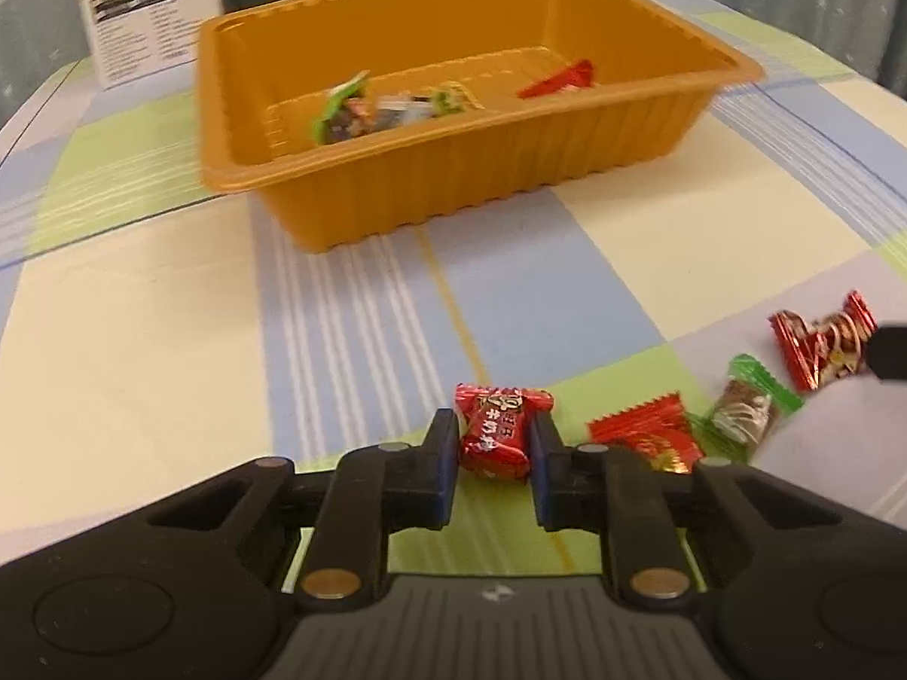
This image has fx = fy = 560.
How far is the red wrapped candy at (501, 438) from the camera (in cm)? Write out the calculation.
Actual span ≈ 2.6 cm
Edge pixels: (499, 478), (505, 387)
Apparent span = √((505 - 499)² + (478 - 387)²) = 91 px
Depth = focal length × actual span / apparent span = 560 × 2.6 / 91 = 16.0 cm
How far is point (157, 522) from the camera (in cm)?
6.9
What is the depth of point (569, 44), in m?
0.383
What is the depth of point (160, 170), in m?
0.299
